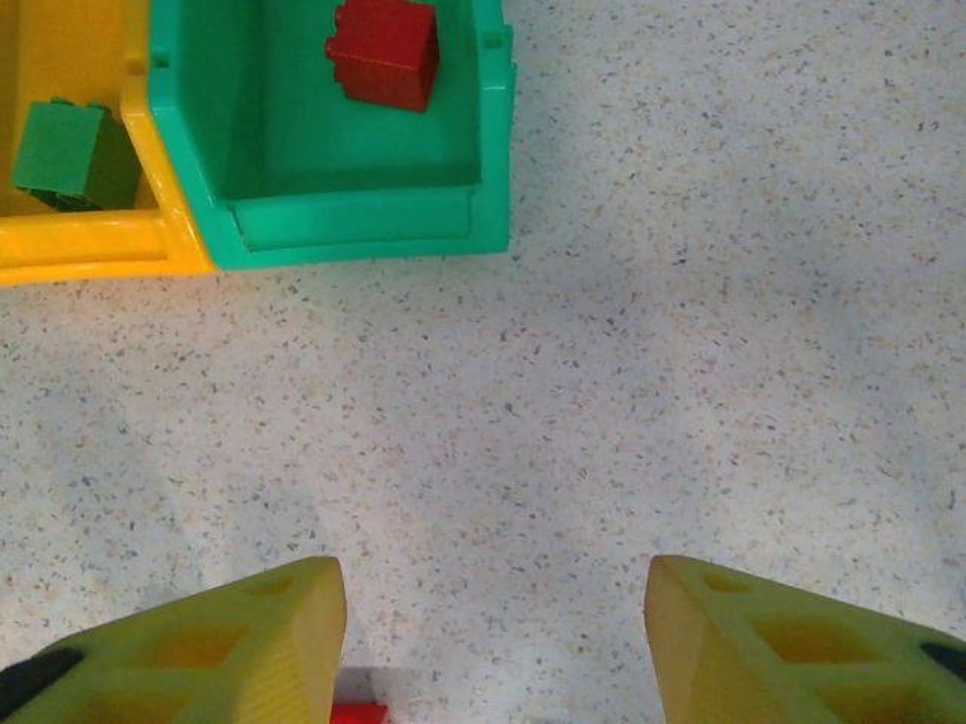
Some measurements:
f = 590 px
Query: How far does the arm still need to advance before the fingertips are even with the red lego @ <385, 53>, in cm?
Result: approximately 21.1 cm
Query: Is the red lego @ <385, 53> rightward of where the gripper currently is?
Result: no
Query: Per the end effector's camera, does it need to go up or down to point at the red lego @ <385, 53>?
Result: up
